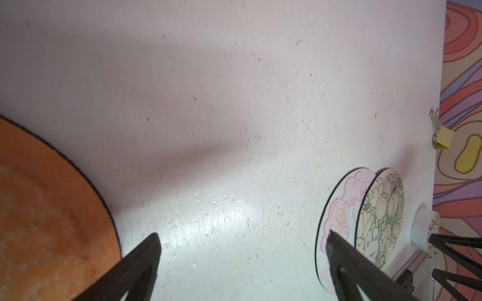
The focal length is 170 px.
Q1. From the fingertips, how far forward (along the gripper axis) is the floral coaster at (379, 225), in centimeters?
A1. It's 14.5 cm.

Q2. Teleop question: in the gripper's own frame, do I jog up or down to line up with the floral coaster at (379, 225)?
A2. Move down.

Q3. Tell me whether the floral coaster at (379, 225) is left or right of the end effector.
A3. From what I can see, right.

